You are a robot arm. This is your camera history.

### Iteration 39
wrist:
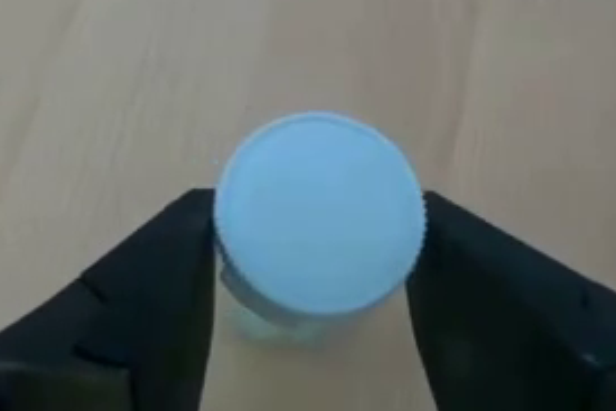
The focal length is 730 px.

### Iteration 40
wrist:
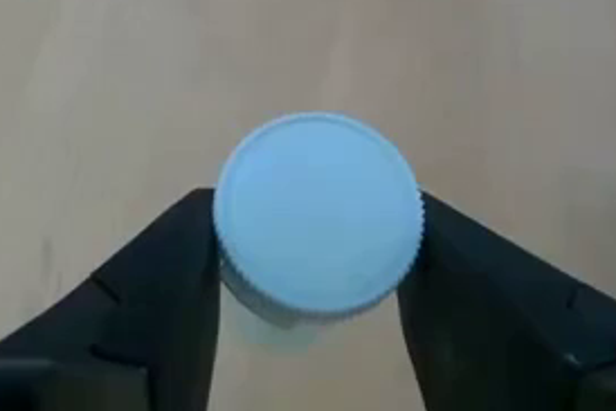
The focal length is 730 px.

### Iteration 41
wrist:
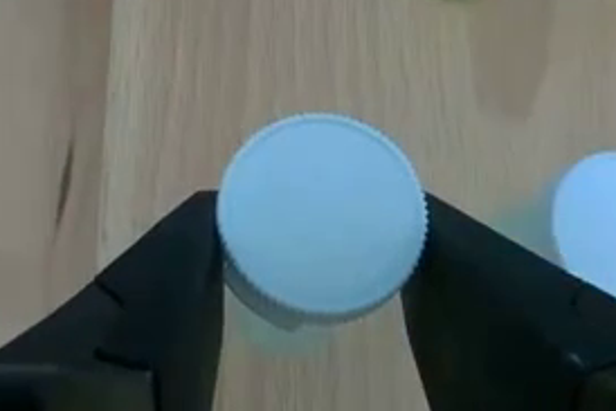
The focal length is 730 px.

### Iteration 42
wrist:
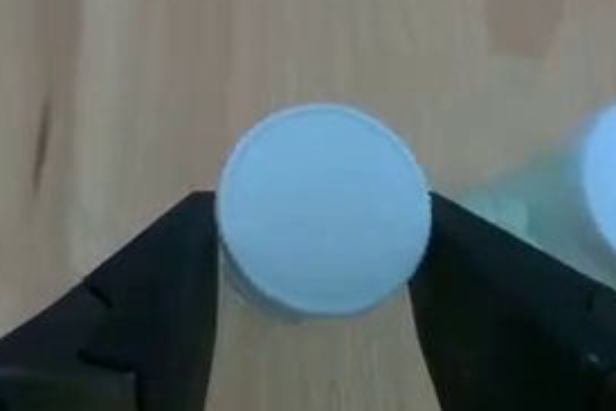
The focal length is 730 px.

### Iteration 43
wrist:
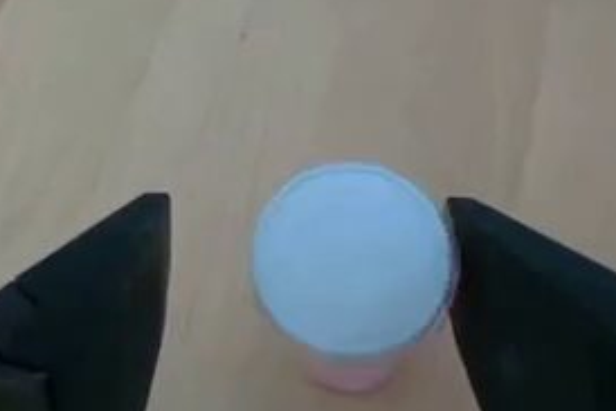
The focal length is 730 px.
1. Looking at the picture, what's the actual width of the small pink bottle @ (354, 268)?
1.1 inches
